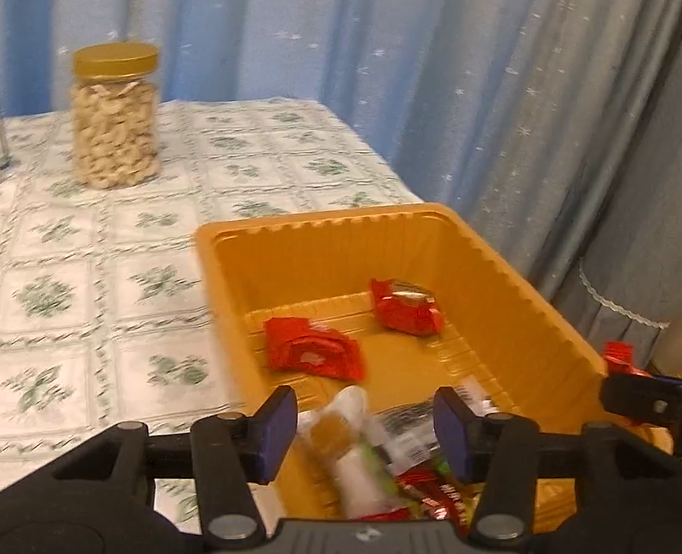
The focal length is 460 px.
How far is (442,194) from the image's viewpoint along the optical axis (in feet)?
3.199

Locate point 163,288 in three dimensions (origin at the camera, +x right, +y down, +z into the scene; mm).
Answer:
(-137, 8, 334)

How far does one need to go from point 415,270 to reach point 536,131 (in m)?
0.926

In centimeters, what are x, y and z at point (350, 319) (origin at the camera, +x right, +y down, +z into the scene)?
(0.7, 3.2, 34.5)

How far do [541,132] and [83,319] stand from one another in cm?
115.4

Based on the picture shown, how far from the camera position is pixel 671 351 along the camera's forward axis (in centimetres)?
127.5

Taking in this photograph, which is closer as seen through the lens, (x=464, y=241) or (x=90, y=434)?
(x=90, y=434)

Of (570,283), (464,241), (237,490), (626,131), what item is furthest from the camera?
(570,283)

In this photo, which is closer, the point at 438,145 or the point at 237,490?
the point at 237,490

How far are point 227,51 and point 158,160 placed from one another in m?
0.345

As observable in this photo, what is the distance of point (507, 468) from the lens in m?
0.076

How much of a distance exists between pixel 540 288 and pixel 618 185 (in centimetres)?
42.1

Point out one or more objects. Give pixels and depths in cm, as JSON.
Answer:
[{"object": "tabletop", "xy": [43, 289], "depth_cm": 30.5}]

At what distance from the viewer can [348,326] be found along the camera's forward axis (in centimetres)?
33.9

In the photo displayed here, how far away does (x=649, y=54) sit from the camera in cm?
89.2

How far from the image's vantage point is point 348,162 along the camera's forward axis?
556 millimetres

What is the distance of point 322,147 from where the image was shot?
581mm

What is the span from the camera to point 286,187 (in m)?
0.482
